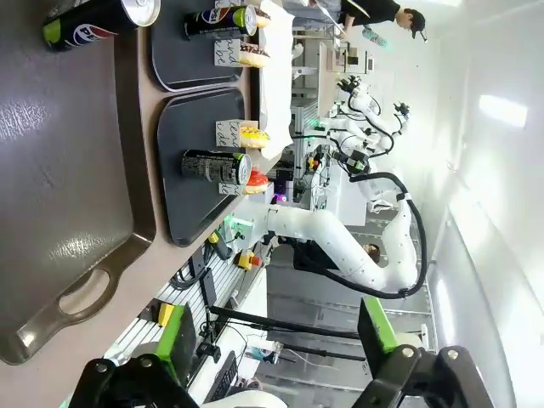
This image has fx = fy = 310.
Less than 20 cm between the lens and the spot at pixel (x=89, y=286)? no
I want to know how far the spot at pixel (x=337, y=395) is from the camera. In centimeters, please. around 279.1 cm
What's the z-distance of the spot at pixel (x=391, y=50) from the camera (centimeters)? around 386.0 cm
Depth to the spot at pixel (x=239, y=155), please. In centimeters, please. around 47.7 cm
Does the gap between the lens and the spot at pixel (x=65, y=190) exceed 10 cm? yes
